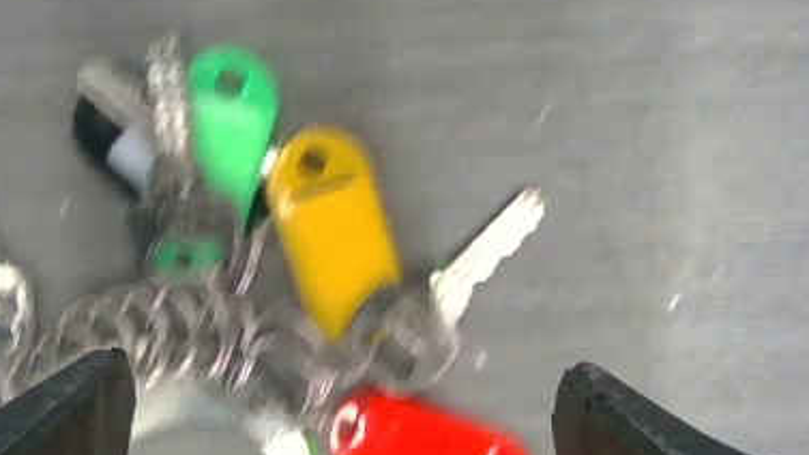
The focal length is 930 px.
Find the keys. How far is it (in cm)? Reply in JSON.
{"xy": [275, 207], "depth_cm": 20.0}
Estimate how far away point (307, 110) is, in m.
0.20
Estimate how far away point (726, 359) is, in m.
0.21
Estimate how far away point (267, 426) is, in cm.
21.5
